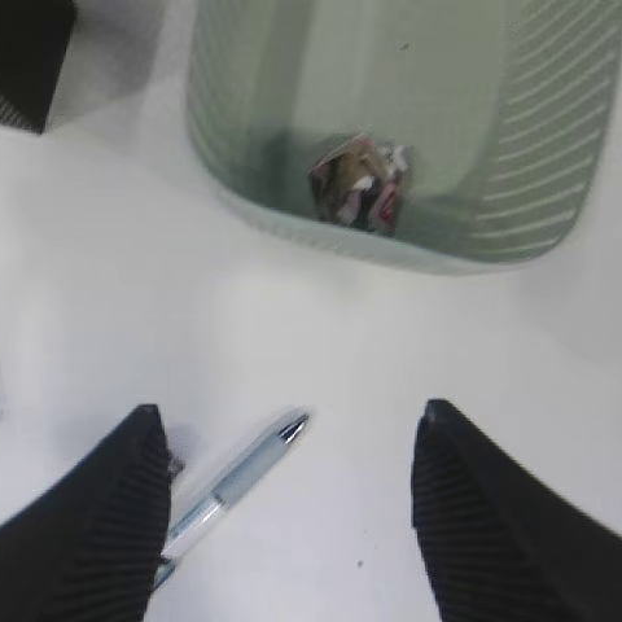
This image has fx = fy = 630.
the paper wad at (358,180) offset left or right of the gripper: 36 mm to the right
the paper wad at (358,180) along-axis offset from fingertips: 184 mm
